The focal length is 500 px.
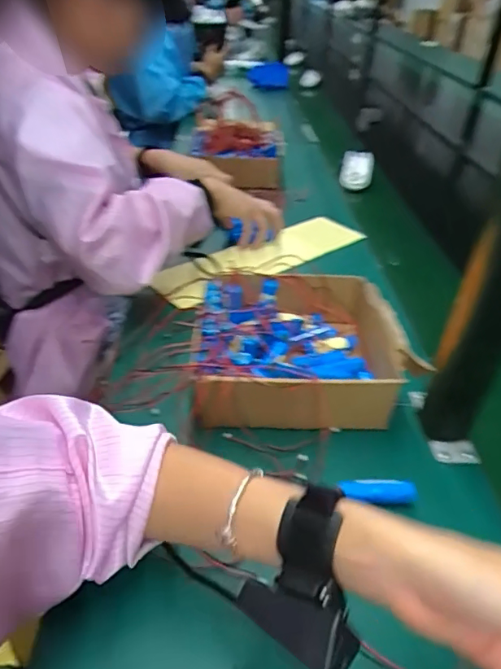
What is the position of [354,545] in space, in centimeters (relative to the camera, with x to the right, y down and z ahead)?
(5.8, 11.8, 27.9)

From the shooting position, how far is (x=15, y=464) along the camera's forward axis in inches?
10.38

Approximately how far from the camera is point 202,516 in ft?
1.076

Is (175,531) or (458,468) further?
(458,468)

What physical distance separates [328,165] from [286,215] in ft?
1.108

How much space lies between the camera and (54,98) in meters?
0.634

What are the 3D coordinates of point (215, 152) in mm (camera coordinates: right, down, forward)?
(-74, -380, 1039)

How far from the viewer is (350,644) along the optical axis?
0.277 m

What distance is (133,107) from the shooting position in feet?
5.107

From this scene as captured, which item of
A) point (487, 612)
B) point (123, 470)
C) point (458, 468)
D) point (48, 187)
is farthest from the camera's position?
point (48, 187)

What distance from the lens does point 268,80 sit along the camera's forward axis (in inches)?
77.03

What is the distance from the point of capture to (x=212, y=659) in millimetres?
348

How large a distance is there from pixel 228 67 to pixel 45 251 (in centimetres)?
167.2

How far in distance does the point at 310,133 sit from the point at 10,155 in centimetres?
118.6

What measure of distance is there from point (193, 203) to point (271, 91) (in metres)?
1.488

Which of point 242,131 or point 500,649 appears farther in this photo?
point 242,131

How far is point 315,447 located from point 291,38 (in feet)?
8.454

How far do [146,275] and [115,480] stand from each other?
34.2cm

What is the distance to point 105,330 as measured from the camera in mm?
820

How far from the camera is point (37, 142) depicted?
0.678 m

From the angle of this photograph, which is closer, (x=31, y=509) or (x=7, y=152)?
(x=31, y=509)

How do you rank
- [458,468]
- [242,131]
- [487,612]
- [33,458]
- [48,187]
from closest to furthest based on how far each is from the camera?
[487,612] → [33,458] → [458,468] → [48,187] → [242,131]

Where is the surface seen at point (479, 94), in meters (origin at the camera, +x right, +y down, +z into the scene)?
(0.981, -1.027, 2.134)
